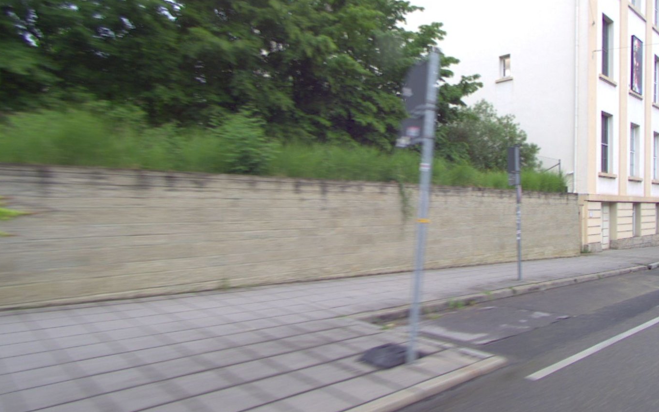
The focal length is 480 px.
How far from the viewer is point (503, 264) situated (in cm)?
1415

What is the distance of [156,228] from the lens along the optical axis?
8.25 meters

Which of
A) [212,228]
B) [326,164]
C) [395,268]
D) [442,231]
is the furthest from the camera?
[442,231]

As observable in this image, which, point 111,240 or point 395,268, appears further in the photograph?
point 395,268

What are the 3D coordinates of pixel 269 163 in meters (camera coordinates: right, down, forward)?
(-1.22, -0.83, 9.92)

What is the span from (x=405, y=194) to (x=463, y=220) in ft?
8.85

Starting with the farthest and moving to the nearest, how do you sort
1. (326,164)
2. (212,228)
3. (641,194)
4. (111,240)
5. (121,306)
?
1. (641,194)
2. (326,164)
3. (212,228)
4. (111,240)
5. (121,306)

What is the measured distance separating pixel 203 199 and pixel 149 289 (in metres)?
1.75

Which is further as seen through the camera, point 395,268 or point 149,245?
point 395,268

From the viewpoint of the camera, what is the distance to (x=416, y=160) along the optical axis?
15.7 meters

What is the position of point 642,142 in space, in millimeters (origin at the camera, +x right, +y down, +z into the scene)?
(18495, -3633, 26896)

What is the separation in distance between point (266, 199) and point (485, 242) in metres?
8.03

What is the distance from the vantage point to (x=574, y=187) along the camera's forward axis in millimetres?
22131

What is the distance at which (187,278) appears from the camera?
8.53 m

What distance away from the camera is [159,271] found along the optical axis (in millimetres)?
8225

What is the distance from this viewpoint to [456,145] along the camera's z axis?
17.6m

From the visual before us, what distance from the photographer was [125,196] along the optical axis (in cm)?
797

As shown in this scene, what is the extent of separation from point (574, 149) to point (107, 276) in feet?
69.7

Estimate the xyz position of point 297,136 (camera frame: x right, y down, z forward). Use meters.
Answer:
(-0.83, -1.80, 13.06)

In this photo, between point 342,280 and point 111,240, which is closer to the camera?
point 111,240

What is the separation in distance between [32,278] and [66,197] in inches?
47.2

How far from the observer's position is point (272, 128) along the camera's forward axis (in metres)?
12.6

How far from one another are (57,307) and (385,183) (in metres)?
7.39
